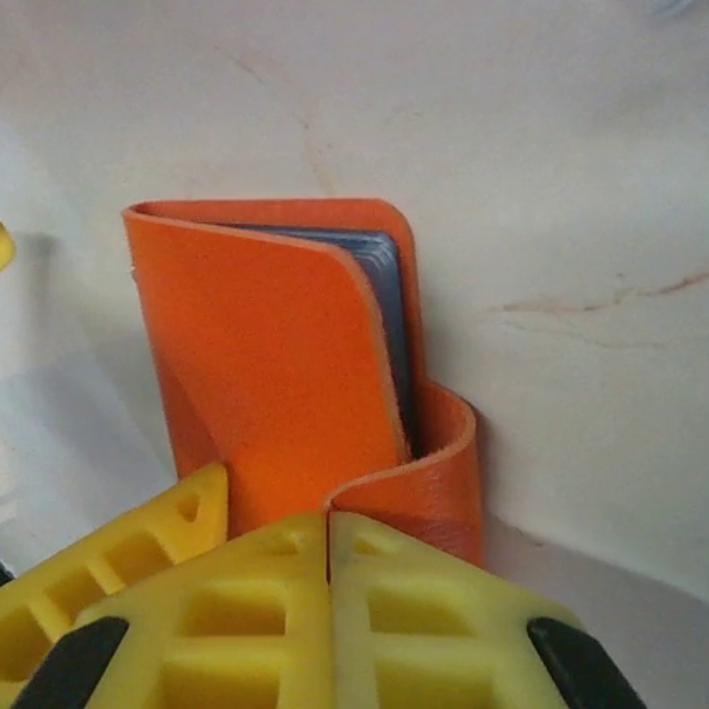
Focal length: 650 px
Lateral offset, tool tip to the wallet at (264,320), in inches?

left 0.4 inches

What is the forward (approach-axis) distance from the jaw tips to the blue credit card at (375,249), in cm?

2.8 centimetres

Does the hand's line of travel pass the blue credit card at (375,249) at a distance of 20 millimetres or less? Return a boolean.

false

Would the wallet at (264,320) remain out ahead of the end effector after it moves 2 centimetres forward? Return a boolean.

true

